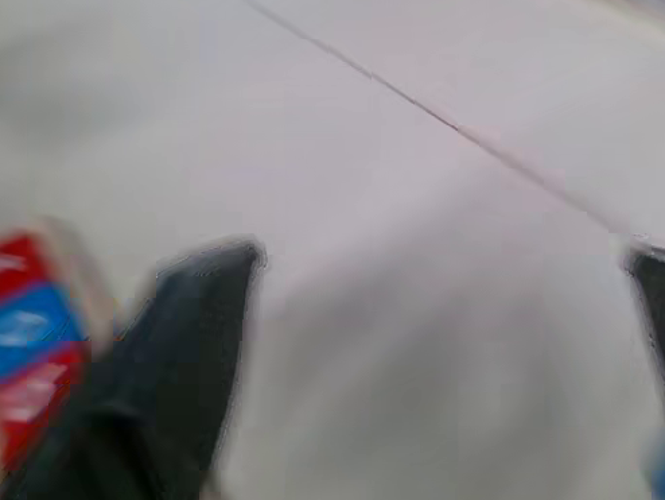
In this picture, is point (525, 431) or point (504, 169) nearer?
point (525, 431)

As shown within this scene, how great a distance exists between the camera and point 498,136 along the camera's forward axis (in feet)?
0.73

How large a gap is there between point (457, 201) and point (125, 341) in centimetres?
15.6

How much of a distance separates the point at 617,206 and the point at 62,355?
0.20 meters

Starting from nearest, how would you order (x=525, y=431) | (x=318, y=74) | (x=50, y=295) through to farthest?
(x=525, y=431), (x=50, y=295), (x=318, y=74)

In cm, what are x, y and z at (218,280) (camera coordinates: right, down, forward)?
(-1.7, 0.5, 8.1)

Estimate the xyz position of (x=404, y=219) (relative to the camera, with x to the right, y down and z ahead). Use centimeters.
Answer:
(2.7, -1.2, 19.8)

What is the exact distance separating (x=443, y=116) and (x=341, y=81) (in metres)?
0.06

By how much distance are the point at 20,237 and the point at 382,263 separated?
140mm

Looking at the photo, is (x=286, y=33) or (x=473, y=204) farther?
(x=286, y=33)

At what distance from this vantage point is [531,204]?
0.20 m

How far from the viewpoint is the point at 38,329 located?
18.2 cm

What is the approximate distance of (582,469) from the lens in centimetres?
12.5

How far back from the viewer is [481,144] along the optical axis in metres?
0.22

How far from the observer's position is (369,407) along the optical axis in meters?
0.15

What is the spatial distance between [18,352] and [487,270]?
157 millimetres

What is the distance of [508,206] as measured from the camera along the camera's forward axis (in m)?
0.20

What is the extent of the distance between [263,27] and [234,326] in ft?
0.85

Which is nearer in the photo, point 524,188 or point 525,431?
point 525,431

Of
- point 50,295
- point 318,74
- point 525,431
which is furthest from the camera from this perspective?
point 318,74

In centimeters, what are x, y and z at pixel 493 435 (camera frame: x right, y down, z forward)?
(4.3, 4.9, 14.0)

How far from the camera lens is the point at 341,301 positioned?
0.568ft

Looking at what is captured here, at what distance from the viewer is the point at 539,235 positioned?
0.19m
